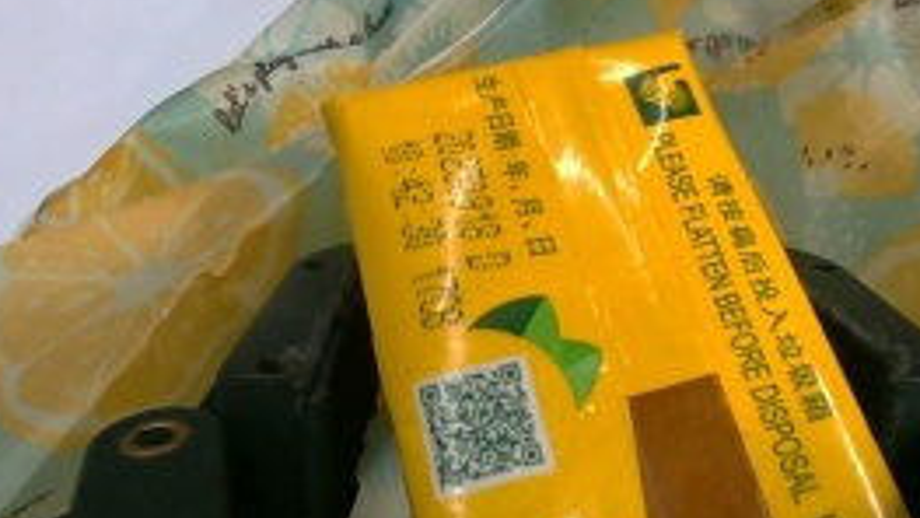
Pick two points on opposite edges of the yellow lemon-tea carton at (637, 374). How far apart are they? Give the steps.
Physical size: about 3.3 cm
Opposite edges: (396, 424), (824, 337)
Size in pixels = sqrt((824 - 396)^2 + (424 - 337)^2) = 437 px
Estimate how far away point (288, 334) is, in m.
0.078
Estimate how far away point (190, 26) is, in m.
0.221
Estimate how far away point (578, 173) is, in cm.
6.3
